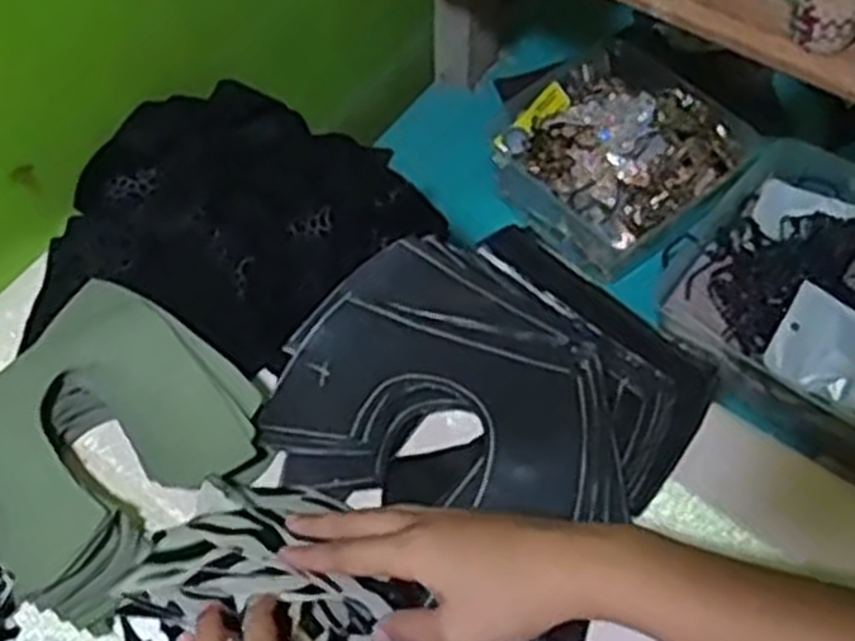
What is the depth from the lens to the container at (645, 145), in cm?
77.4
